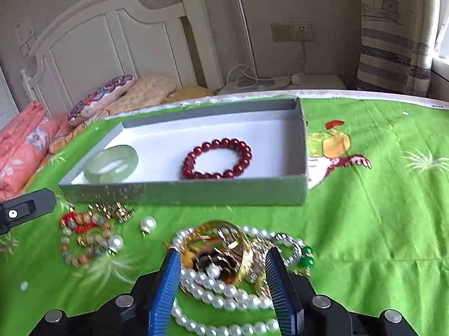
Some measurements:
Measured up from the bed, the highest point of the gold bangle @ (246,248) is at 2.2 cm.
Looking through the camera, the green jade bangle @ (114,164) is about 32.1 cm away.
